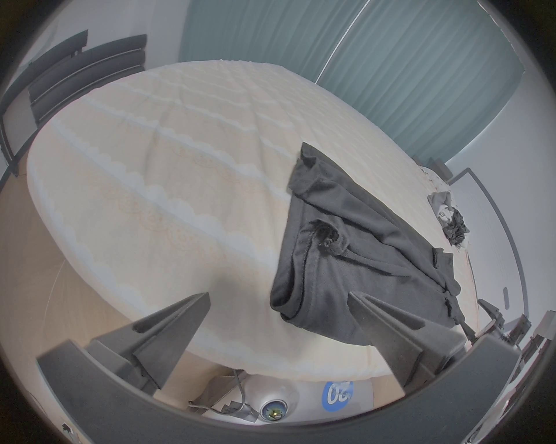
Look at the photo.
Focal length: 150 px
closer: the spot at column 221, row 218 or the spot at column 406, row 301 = the spot at column 221, row 218
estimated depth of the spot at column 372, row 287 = 140mm
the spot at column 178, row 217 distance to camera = 106mm
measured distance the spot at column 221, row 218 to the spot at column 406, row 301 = 252mm
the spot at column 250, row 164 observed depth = 164mm
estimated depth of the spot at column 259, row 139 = 195mm
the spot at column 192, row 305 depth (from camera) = 70mm
